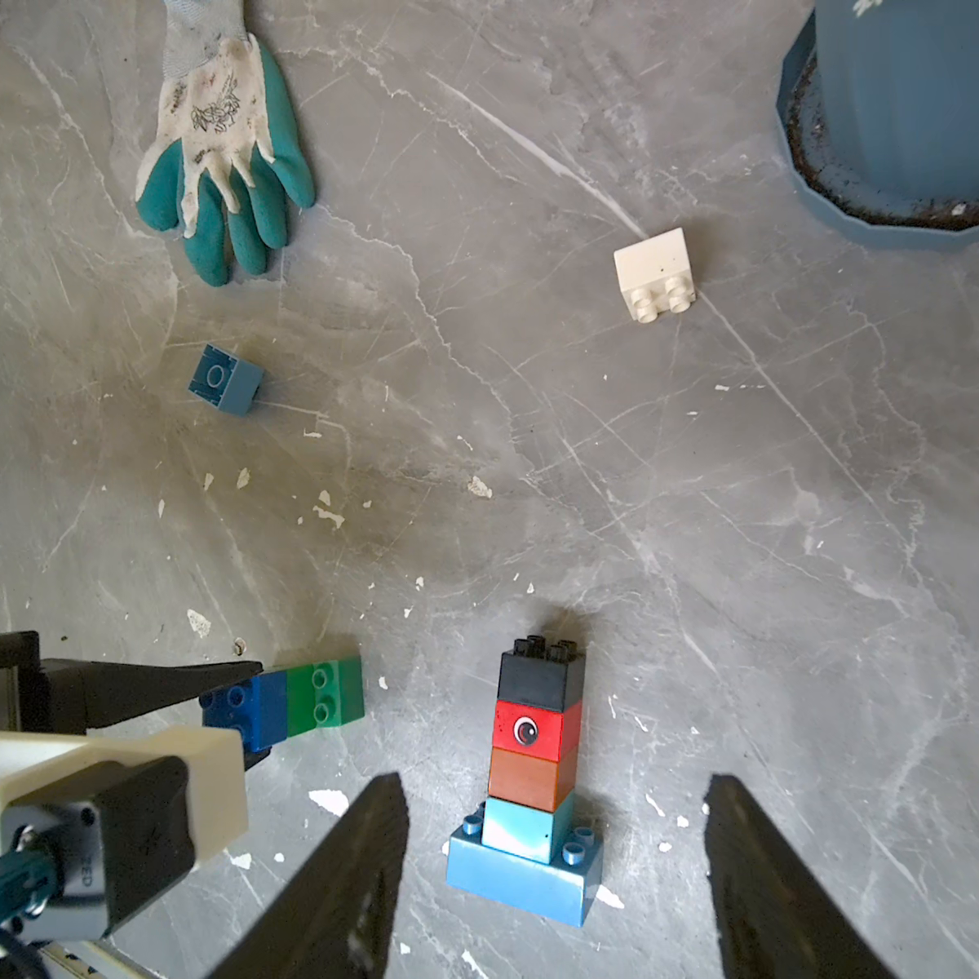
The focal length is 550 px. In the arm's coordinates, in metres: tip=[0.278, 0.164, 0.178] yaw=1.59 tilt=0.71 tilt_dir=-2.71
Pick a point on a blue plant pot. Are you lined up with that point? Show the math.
Blue plant pot: at (972, 127)
Going straight down, the gripper lands at: (669, 674)
Offset right in the picture ≈ 0.118 m
Offset up in the picture ≈ 0.184 m
Picture right, in the arm's axes = (cos(yaw), sin(yaw)) = (cos(1.59), sin(1.59)) = (-0.019, 1.000)
Picture up, in the arm's axes = (-sin(yaw), cos(yaw)) = (-1.000, -0.019)
Move = offset right × picture right + offset up × picture up = 0.118 × (-0.019, 1.000) + 0.184 × (-1.000, -0.019) = (-0.186, 0.115) m
Goal = tip + move = (0.278, 0.164) + (-0.186, 0.115) = (0.092, 0.279) m
Length of the move = √((-0.186)² + 0.115²) = 0.219 m
Lined up (within 0.02 m)? 0.219 ≥ 0.02, so no
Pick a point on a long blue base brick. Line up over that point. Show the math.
Long blue base brick: at (518, 881)
Going straight down, the gripper lands at: (669, 674)
Offset right in the picture ≈ -0.063 m
Offset up in the picture ≈ -0.078 m
Picture right, in the arm's axes = (cos(yaw), sin(yaw)) = (cos(1.59), sin(1.59)) = (-0.019, 1.000)
Picture up, in the arm's axes = (-sin(yaw), cos(yaw)) = (-1.000, -0.019)
Move = offset right × picture right + offset up × picture up = -0.063 × (-0.019, 1.000) + (-0.078) × (-1.000, -0.019) = (0.079, -0.062) m
Goal = tip + move = (0.278, 0.164) + (0.079, -0.062) = (0.357, 0.102) m
Length of the move = √(0.079² + (-0.062)²) = 0.100 m
Lined up before moving (within 0.02 m)? 0.100 ≥ 0.02, so no
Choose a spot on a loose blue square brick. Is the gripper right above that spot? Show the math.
Loose blue square brick: at (228, 379)
Going straight down, the gripper lands at: (669, 674)
Offset right in the picture ≈ -0.261 m
Offset up in the picture ≈ 0.157 m
Picture right, in the arm's axes = (cos(yaw), sin(yaw)) = (cos(1.59), sin(1.59)) = (-0.019, 1.000)
Picture up, in the arm's axes = (-sin(yaw), cos(yaw)) = (-1.000, -0.019)
Move = offset right × picture right + offset up × picture up = -0.261 × (-0.019, 1.000) + 0.157 × (-1.000, -0.019) = (-0.152, -0.264) m
Goal = tip + move = (0.278, 0.164) + (-0.152, -0.264) = (0.126, -0.100) m
Length of the move = √((-0.152)² + (-0.264)²) = 0.305 m
Lined up (within 0.02 m)? 0.305 ≥ 0.02, so no
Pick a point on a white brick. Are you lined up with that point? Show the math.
White brick: at (653, 272)
Going straight down, the gripper lands at: (669, 674)
Offset right in the picture ≈ 0.003 m
Offset up in the picture ≈ 0.169 m
Picture right, in the arm's axes = (cos(yaw), sin(yaw)) = (cos(1.59), sin(1.59)) = (-0.019, 1.000)
Picture up, in the arm's axes = (-sin(yaw), cos(yaw)) = (-1.000, -0.019)
Move = offset right × picture right + offset up × picture up = 0.003 × (-0.019, 1.000) + 0.169 × (-1.000, -0.019) = (-0.169, 0.000) m
Goal = tip + move = (0.278, 0.164) + (-0.169, 0.000) = (0.109, 0.164) m
Length of the move = √((-0.169)² + 0.000²) = 0.169 m
Lined up (within 0.02 m)? 0.169 ≥ 0.02, so no
